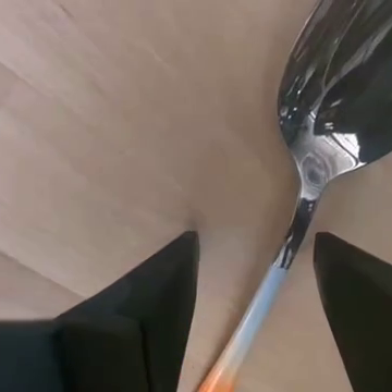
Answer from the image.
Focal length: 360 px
1. Work out how far the spoon at pixel x=372, y=65 is from the camera's viewpoint. In centimeters, please. Round it.
Approximately 8 centimeters.
2. To grab the spoon at pixel x=372, y=65, do I steer left or right?
Looks like right.
3. Which direction, up or down in its own view, must the hand go to point right at the spoon at pixel x=372, y=65?
Shift up, then it points at the spoon at pixel x=372, y=65.
